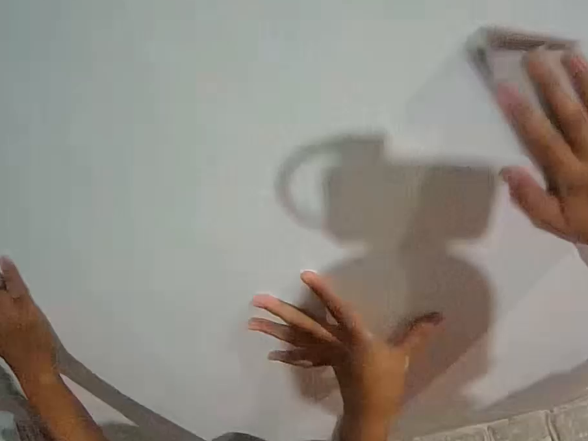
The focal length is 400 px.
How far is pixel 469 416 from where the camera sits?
0.531 metres

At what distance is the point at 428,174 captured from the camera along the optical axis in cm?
24.7

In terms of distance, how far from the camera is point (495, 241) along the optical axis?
0.285 m

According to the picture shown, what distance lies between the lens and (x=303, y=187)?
259mm

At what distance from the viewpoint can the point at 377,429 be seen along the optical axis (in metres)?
0.311

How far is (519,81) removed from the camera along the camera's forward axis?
19.8cm

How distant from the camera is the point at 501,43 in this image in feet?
0.599

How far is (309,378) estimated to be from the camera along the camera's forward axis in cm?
43.5

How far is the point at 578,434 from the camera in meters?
0.475

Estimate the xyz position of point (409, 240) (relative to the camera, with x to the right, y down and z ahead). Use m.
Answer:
(0.085, 0.014, 0.287)
